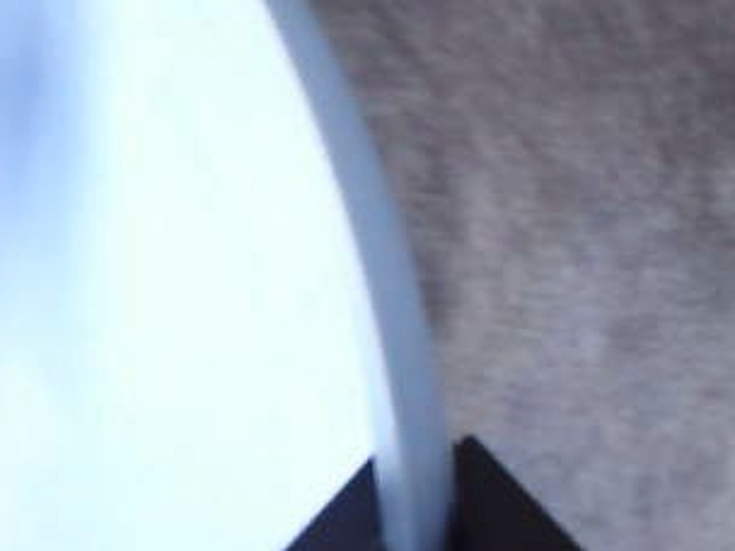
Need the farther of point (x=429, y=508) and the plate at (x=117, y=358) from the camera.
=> The plate at (x=117, y=358)
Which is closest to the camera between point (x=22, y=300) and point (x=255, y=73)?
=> Point (x=255, y=73)
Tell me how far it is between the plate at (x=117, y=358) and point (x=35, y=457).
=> 32 millimeters
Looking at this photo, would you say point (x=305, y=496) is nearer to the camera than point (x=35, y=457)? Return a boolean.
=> True
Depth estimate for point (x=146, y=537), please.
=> 166 millimeters
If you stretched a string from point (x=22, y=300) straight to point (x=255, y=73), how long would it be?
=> 72 millimeters
